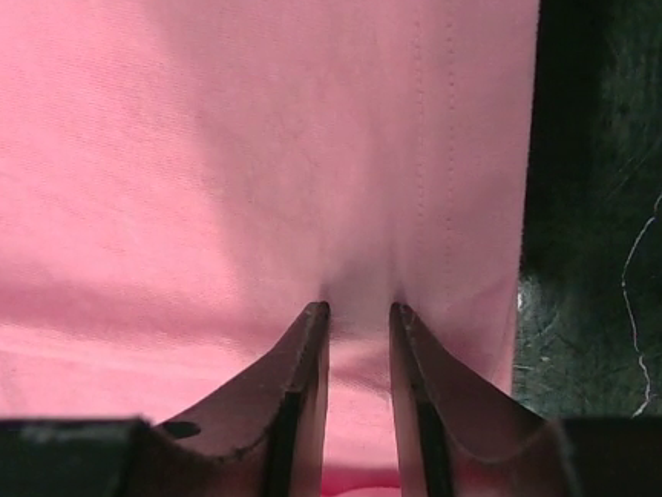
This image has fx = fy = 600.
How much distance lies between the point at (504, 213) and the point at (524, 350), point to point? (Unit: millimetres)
40
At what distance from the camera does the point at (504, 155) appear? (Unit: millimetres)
124
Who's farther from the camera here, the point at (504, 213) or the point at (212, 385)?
point at (212, 385)
